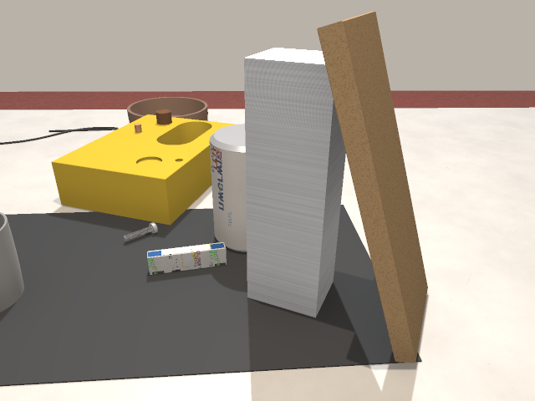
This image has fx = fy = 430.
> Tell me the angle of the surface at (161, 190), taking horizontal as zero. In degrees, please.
90
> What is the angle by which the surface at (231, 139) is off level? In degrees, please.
0
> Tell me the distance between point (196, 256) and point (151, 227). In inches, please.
3.3
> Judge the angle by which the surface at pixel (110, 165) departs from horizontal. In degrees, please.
1
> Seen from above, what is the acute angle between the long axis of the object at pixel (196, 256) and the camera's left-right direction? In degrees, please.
14
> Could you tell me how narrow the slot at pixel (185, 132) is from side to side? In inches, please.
1.9
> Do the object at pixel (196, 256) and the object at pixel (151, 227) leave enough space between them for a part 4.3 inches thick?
nope
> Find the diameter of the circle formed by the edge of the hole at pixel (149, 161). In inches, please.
1.1
